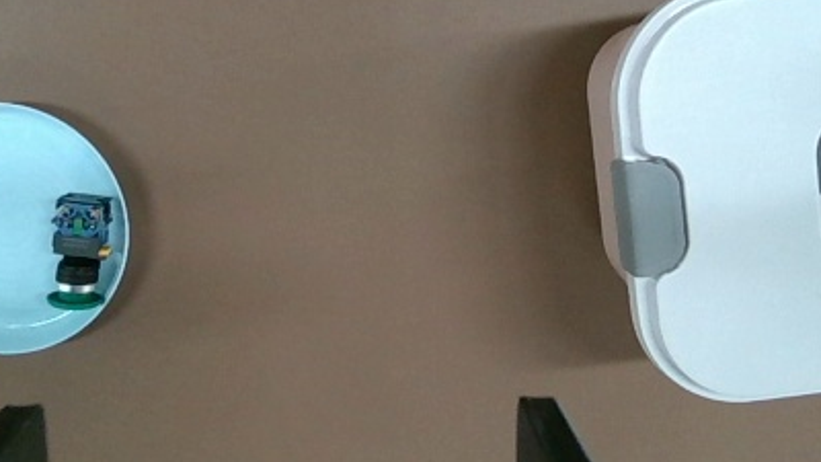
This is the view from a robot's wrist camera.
Question: Checking alignment with the box at (783,309): does the arm go left or right?
Answer: right

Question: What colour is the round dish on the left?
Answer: Light blue

Question: Estimate the left/right move needed to align the gripper with the green-blue switch at (83,251). [cm]
Answer: 16.7 to the left

Question: Estimate how much forward motion is left before the fingertips draw level with the box at (783,309). [cm] Just the number.
Answer: 26.8

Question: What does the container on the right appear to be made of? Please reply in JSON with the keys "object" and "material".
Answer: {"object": "container", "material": "plastic"}

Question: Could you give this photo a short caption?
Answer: Push-button switch on a plate, lidded container opposite

